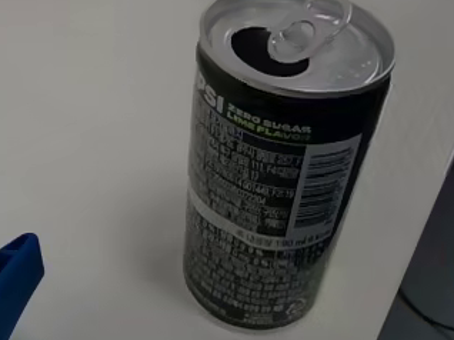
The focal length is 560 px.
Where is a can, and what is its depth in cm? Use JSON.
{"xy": [286, 107], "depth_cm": 13.2}
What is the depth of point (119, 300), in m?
0.193
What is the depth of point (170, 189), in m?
0.236
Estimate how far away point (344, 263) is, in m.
0.215
